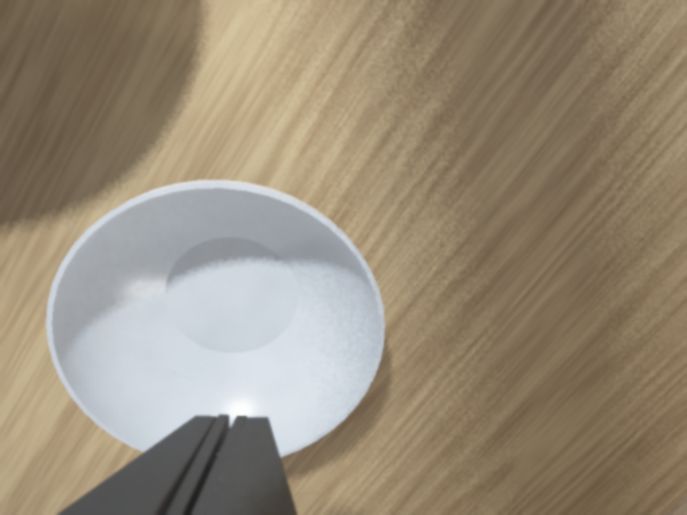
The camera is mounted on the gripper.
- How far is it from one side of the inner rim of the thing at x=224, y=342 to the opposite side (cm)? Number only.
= 11.9
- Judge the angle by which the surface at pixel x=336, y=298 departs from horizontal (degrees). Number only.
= 40
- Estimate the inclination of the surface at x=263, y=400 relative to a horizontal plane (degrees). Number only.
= 43
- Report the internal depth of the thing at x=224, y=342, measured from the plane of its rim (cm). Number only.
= 3.6
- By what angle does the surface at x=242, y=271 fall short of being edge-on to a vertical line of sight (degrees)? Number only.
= 90
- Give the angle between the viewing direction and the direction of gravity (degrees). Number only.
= 24
